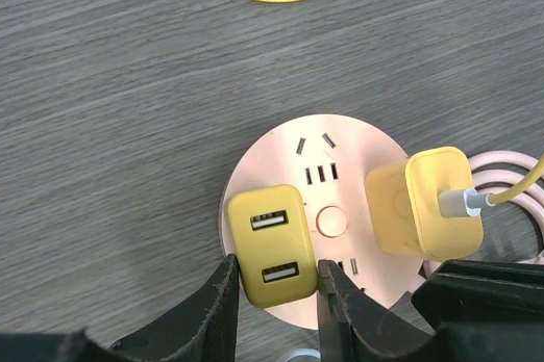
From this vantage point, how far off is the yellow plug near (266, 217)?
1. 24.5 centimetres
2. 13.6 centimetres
2

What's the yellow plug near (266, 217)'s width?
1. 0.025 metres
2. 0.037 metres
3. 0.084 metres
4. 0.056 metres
1

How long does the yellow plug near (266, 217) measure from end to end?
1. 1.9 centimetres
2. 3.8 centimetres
2

